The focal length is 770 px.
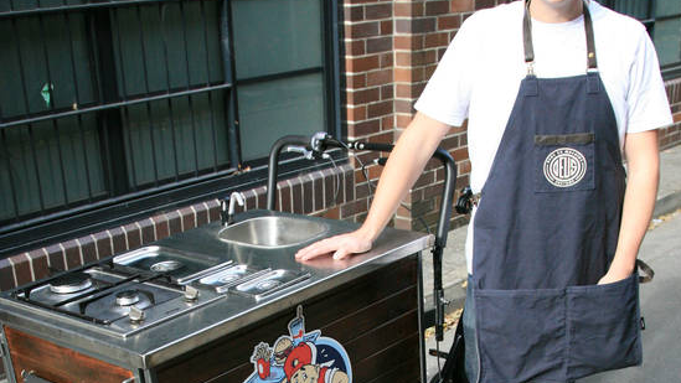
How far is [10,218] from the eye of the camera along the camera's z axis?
381cm

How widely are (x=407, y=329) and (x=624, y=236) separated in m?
0.87

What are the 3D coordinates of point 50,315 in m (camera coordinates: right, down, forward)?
(-0.82, 0.35, 2.17)

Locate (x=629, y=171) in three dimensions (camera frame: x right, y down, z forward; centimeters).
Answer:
(89, -6, 237)

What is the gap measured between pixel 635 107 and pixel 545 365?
823 millimetres

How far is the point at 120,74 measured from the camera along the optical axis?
4.10 m

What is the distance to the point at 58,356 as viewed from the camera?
2.21 meters

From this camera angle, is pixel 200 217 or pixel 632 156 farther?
pixel 200 217

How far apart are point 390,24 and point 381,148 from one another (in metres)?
2.52

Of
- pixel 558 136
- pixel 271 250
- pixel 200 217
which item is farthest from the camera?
pixel 200 217

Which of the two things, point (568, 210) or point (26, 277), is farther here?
point (26, 277)

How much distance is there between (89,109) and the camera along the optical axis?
13.0 ft

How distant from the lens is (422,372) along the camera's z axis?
2.88 m

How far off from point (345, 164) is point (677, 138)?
4889mm

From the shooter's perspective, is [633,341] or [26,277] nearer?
[633,341]

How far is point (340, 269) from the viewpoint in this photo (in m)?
2.43

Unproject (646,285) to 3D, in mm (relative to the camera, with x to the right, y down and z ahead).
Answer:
(2071, 637, 5195)

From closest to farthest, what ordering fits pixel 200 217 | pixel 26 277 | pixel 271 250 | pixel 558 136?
pixel 558 136 → pixel 271 250 → pixel 26 277 → pixel 200 217

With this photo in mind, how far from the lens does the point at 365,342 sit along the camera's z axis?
261 centimetres

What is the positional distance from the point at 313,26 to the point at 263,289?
3.12 metres

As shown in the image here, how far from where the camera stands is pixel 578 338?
2329 millimetres

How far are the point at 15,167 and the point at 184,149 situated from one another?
99 cm

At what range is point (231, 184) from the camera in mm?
4695
